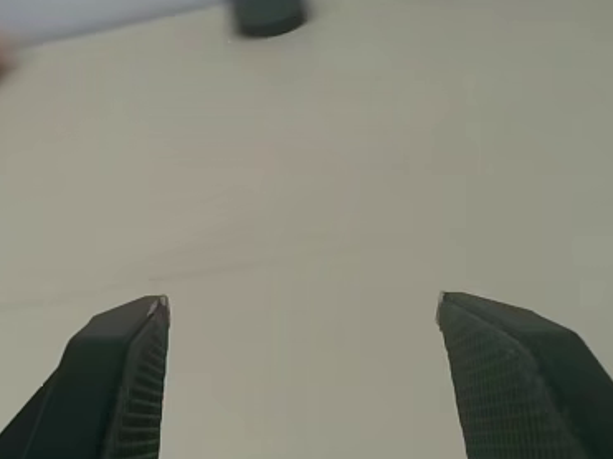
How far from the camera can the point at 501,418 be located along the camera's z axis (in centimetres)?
8.1

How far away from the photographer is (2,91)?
1.796ft

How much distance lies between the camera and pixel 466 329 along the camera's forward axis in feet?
0.307

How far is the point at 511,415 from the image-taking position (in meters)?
0.077

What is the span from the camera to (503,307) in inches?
3.59

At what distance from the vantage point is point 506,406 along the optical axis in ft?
0.259

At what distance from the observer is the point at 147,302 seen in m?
0.092
